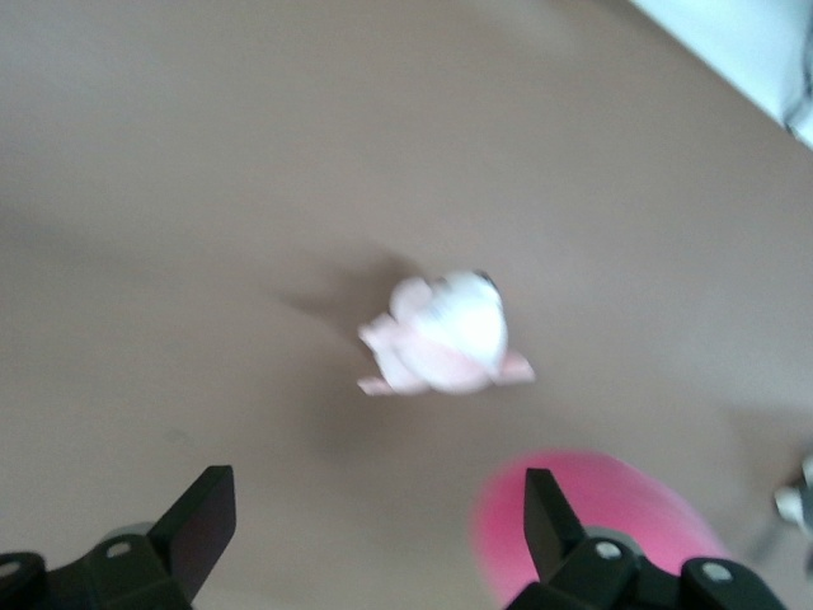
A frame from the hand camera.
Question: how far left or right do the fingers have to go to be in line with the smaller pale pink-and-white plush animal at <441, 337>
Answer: right by 0.036m

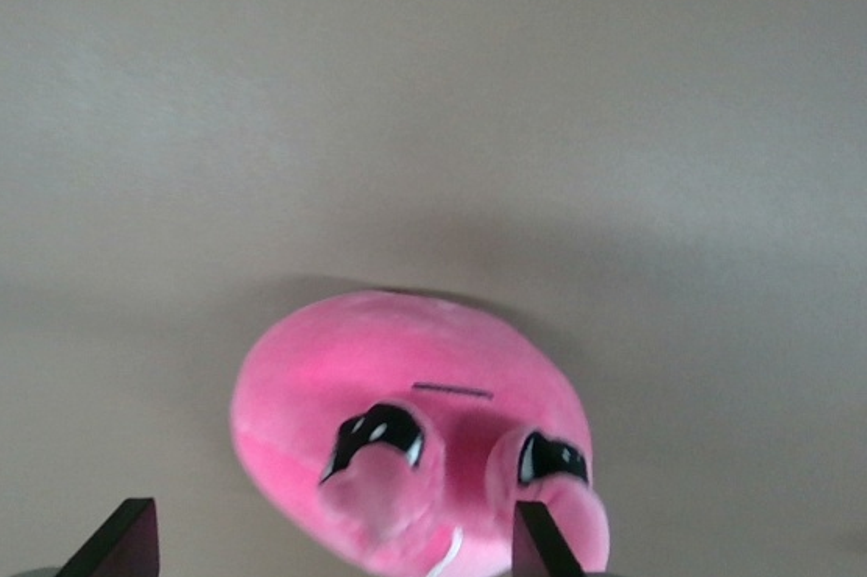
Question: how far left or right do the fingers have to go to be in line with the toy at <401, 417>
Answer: right by 0.021m

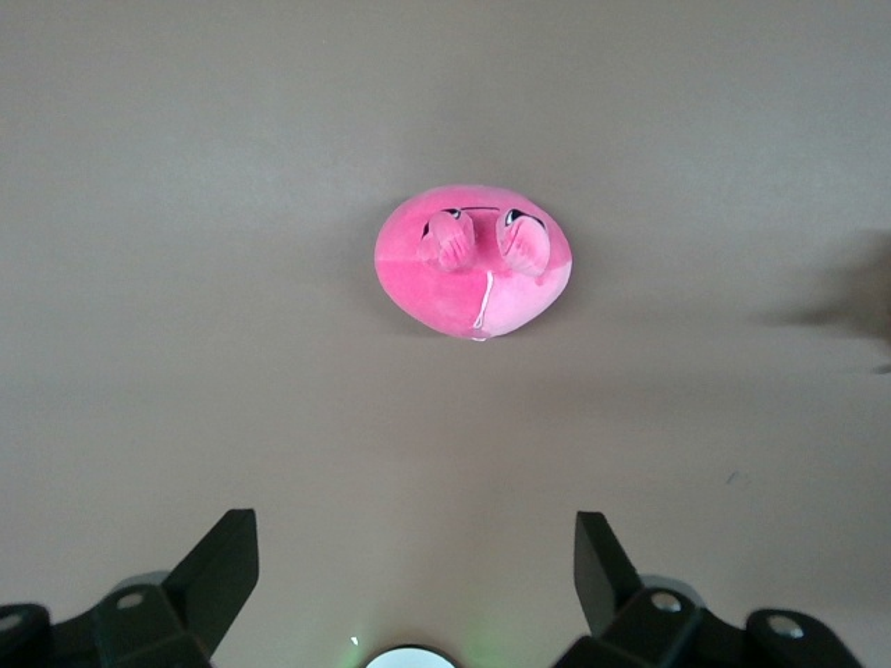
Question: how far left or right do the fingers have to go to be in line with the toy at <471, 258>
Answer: right by 0.028m

